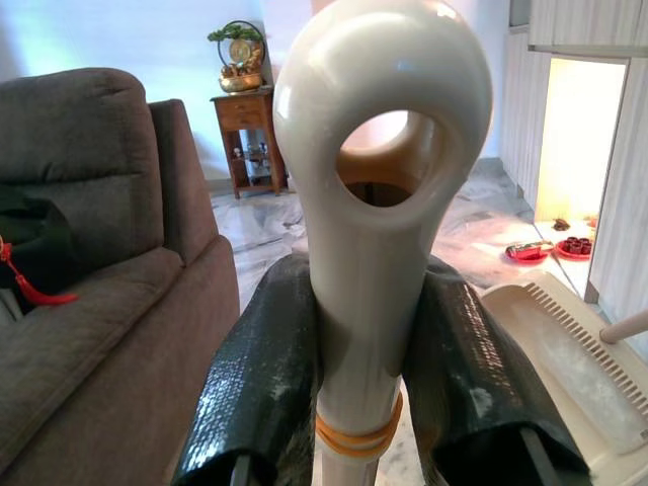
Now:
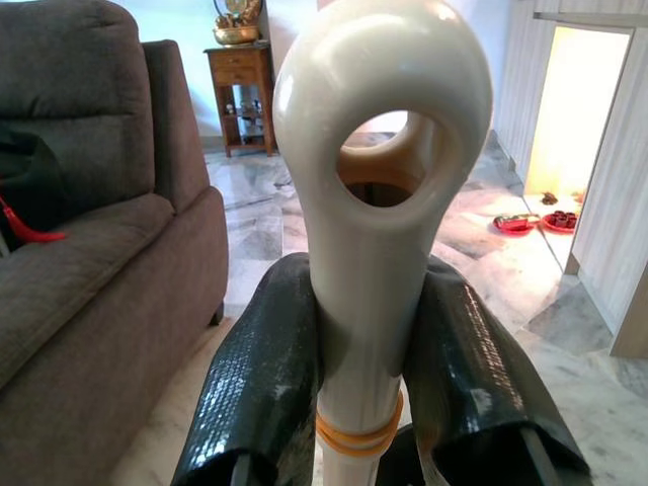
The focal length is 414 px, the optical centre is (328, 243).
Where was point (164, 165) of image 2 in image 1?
[172, 219]
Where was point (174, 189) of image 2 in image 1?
[183, 242]
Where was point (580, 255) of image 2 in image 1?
[598, 283]
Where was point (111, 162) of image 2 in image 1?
[121, 221]
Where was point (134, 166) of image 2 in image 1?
[142, 223]
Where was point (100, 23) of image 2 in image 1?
[109, 91]
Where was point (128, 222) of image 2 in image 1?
[137, 279]
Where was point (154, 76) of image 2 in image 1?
[160, 134]
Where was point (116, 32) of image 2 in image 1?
[124, 98]
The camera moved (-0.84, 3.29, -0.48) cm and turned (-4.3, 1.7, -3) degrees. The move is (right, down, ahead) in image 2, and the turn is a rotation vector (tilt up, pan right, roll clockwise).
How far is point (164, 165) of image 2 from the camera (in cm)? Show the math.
Match in image 1: (172, 219)
Lens distortion: small
With the camera's turn undone = (172, 219) rotated by (4.3, -1.7, 3) degrees = (159, 179)
Disparity in y = 179 - 165 = 14 px
Pixels from centre = 179 - 243 = -64 px
Depth = (focal length × move down - pixels from centre × move ahead) / disparity = (414 × 3.29 - (-64) × (-0.48)) / 14 = (1362.06 - 30.72) / 14 = 1331.34 / 14 = 95.1 cm
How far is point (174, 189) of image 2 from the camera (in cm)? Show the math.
Match in image 1: (183, 242)
Lens distortion: small
With the camera's turn undone = (183, 242) rotated by (4.3, -1.7, 3) degrees = (170, 203)
Disparity in y = 203 - 189 = 14 px
Pixels from centre = 203 - 243 = -40 px
Depth = (focal length × move down - pixels from centre × move ahead) / disparity = (414 × 3.29 - (-40) × (-0.48)) / 14 = (1362.06 - 19.2) / 14 = 1342.86 / 14 = 95.9 cm
